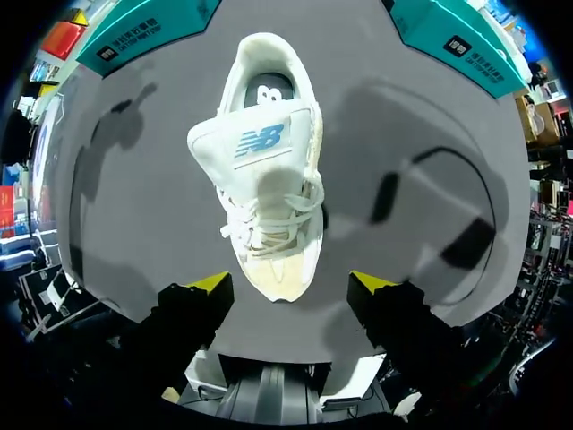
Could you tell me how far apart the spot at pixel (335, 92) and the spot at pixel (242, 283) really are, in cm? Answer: 30.2cm
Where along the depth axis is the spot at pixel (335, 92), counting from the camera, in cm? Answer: 23.3cm
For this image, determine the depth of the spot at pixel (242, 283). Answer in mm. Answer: 246mm
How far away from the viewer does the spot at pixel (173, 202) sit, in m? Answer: 0.243m
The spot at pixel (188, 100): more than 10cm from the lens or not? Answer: yes
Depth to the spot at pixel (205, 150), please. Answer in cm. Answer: 9.3cm
